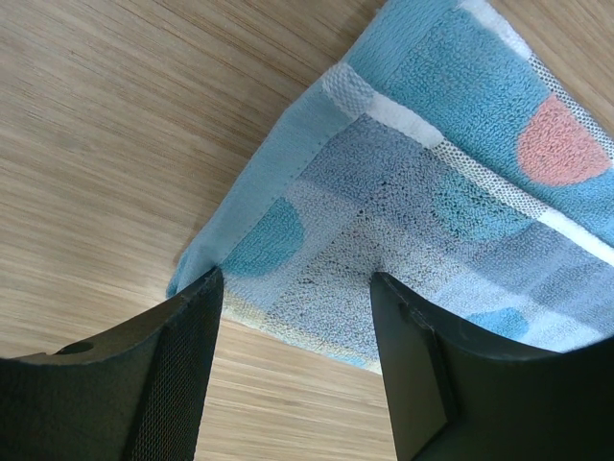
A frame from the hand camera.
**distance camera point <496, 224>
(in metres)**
0.144

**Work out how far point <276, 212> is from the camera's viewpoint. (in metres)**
0.133

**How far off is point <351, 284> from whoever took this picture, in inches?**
6.2

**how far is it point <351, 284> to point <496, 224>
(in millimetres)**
61

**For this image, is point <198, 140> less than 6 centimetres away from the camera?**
no

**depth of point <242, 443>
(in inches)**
9.4

